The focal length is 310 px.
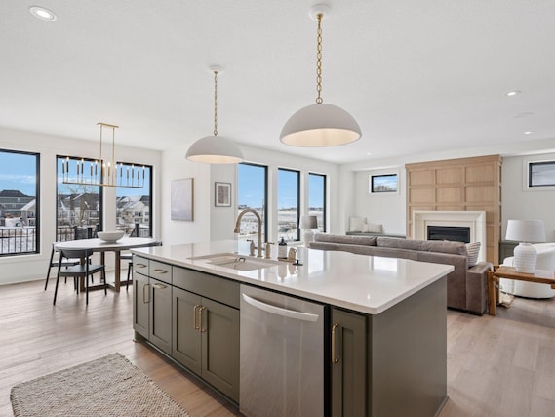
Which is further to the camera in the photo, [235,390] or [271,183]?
[271,183]

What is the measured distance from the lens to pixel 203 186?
5883 millimetres

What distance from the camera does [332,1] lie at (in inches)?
76.6

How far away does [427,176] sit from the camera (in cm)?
718

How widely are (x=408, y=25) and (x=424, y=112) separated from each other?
2.22 m

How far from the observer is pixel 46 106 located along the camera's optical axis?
12.7 ft

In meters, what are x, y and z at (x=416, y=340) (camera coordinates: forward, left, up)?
(1.64, -0.74, -0.70)

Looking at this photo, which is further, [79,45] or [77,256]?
[77,256]

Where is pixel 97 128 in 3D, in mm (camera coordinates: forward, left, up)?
(4902, 2843, 1260)

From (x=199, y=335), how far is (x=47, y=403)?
3.38ft

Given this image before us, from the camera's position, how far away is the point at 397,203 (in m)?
8.19

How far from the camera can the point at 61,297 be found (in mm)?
4321

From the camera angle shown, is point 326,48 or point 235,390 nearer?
point 235,390

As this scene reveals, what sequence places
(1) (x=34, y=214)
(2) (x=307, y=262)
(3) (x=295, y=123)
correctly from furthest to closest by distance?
(1) (x=34, y=214)
(2) (x=307, y=262)
(3) (x=295, y=123)

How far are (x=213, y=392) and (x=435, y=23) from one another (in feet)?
9.85

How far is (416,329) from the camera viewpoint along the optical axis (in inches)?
64.5

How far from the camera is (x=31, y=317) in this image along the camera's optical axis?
3.49 meters

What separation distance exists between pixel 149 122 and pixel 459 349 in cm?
470

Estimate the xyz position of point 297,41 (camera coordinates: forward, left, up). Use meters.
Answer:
(2.41, -0.15, 1.30)

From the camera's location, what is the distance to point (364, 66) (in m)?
2.83

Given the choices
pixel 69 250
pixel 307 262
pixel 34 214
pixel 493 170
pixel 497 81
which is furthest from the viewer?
pixel 493 170

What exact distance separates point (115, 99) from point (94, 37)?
53.6 inches

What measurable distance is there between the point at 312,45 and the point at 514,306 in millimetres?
4045
